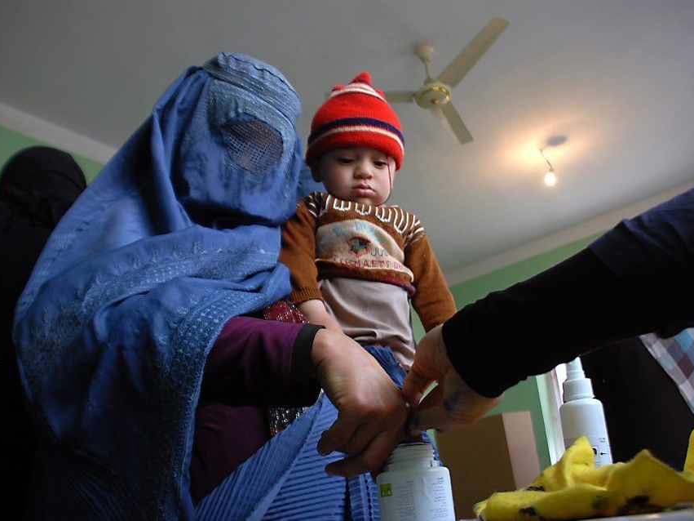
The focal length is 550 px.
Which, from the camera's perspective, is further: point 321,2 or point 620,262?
point 321,2

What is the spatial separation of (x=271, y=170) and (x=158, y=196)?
21 centimetres

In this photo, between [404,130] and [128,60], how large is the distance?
1690 millimetres

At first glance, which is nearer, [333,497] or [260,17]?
[333,497]

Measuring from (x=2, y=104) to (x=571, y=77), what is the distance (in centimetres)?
335

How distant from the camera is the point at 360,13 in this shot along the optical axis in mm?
2704

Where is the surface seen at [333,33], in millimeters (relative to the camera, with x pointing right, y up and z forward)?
(-68, 1166, 2803)

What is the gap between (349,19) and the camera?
2.73 m

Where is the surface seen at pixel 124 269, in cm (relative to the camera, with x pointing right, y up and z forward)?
(-27, -1, 66)

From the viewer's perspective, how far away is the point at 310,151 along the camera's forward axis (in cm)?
126

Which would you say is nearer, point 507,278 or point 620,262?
point 620,262

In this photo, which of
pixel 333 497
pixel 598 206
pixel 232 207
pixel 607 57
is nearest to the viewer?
pixel 333 497

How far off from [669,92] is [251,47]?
260 centimetres

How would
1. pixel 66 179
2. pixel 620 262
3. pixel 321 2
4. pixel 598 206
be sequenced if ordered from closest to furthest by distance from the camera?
pixel 620 262
pixel 66 179
pixel 321 2
pixel 598 206

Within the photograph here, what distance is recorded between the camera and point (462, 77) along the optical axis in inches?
110

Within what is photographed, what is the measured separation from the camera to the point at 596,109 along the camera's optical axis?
360 centimetres

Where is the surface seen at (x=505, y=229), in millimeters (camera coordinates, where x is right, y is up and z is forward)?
(1452, 289, 5105)

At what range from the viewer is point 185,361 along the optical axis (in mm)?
568

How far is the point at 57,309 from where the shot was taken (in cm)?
61

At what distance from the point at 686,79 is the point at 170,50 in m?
3.04

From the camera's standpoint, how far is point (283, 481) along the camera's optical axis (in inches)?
25.5

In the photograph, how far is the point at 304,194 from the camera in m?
1.22

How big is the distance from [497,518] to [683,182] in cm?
489
